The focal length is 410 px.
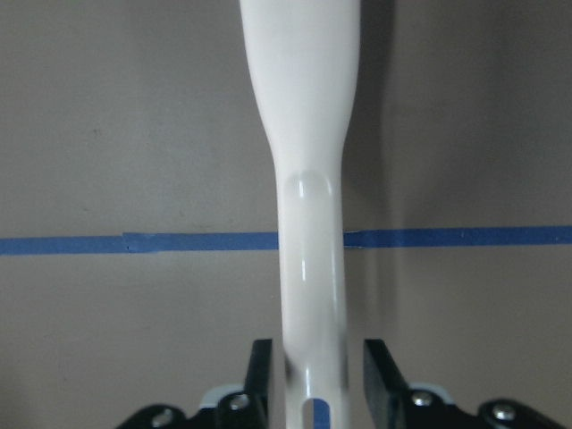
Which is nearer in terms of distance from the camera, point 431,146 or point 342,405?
point 342,405

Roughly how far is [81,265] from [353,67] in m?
0.175

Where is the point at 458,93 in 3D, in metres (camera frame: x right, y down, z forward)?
(0.075, -0.053, 0.185)

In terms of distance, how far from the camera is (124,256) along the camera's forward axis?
0.217 metres

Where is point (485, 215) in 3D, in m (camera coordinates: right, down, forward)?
(0.096, 0.002, 0.203)

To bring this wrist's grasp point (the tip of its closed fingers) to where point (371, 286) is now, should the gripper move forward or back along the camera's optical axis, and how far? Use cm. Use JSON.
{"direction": "forward", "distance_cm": 5.8}

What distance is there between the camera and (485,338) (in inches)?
8.84

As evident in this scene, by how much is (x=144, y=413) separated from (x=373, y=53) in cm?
16.1

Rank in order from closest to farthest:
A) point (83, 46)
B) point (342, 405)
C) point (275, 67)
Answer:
point (275, 67)
point (342, 405)
point (83, 46)

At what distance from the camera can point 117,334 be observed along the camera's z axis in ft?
0.762

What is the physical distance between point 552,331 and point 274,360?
152mm

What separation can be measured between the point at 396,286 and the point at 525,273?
66 mm

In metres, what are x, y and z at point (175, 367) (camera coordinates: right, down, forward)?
(-0.067, 0.090, 0.238)

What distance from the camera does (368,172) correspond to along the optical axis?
0.650ft

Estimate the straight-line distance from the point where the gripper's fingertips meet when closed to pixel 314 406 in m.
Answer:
0.024

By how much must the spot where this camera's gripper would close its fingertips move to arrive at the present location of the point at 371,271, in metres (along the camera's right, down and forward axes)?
(0.031, -0.029, 0.055)

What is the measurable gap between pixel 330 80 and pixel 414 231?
104 mm

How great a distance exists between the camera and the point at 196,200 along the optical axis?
0.206m

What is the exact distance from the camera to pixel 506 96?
0.607ft

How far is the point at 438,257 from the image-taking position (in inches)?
8.31

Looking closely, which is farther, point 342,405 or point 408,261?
point 408,261

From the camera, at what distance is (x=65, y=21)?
18.1cm

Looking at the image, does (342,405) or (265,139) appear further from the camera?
(265,139)

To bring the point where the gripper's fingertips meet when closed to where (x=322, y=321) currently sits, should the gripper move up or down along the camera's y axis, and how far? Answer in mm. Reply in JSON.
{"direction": "up", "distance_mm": 20}

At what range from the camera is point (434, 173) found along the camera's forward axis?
0.647 feet

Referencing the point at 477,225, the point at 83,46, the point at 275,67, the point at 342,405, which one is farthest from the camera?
the point at 477,225
